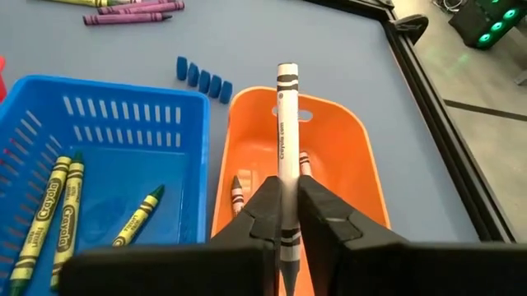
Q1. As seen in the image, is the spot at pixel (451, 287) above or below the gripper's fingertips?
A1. Below

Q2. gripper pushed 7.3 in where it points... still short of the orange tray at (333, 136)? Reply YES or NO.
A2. NO

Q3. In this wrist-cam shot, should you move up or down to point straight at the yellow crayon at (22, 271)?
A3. Down

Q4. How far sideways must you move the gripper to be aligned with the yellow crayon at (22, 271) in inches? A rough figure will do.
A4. Left 6 in

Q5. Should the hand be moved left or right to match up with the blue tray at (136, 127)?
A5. Left

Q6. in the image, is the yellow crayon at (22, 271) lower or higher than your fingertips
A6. Lower

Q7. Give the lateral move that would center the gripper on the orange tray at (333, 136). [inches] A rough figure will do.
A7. Right 2 in

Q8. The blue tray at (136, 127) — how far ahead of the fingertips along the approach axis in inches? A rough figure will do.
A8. 4 in

